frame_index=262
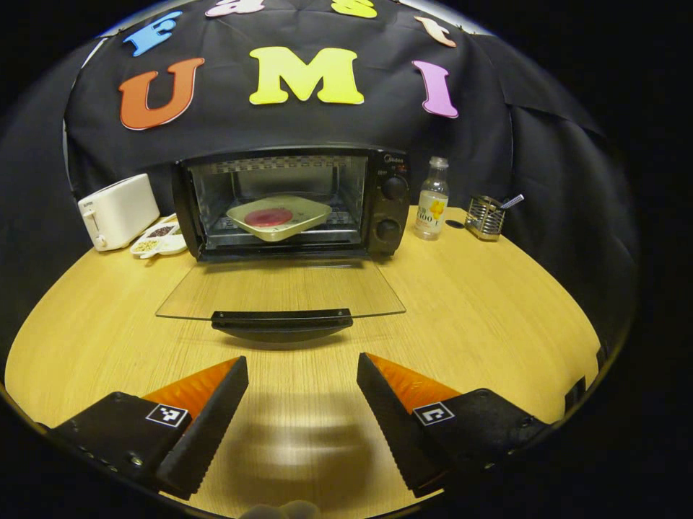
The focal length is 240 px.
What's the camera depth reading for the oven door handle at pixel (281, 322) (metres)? 0.193 m.
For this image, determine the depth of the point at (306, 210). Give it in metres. 0.376 m.
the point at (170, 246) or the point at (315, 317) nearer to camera The point at (315, 317).
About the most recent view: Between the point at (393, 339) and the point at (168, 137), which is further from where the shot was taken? The point at (168, 137).
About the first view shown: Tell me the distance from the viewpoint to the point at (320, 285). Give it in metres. 0.310 m.
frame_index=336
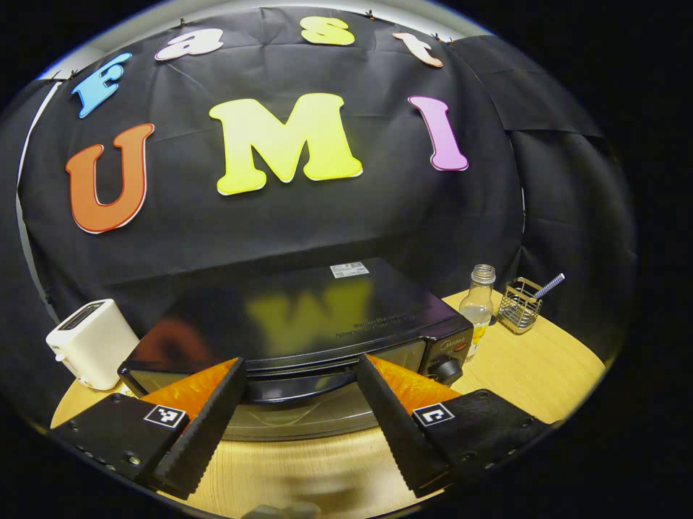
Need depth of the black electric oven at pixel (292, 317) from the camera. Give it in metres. 0.197 m.
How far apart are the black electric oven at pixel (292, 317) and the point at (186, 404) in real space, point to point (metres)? 0.136 m.
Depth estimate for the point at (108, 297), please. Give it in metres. 0.335 m.
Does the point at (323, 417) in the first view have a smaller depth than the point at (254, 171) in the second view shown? Yes.
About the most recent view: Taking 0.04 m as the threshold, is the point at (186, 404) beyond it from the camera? Yes.
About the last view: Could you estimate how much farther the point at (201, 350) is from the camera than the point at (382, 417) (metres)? 0.058 m.
